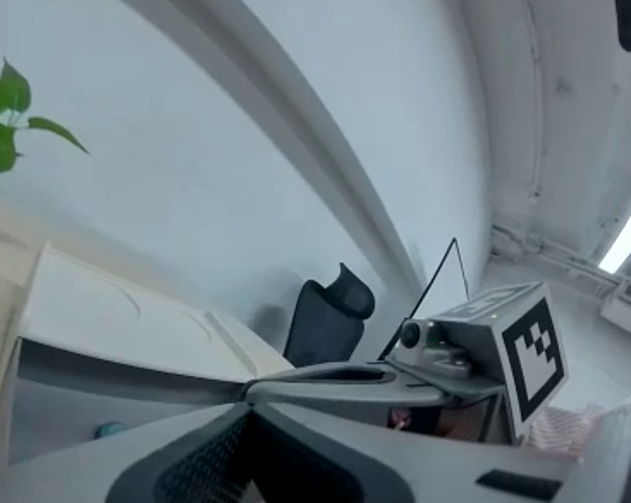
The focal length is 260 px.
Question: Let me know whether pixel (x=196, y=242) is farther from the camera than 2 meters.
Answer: no

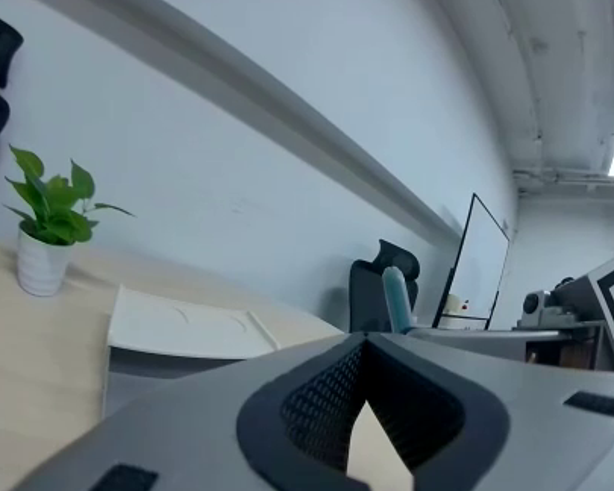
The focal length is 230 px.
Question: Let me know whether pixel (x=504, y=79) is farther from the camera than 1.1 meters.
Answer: yes

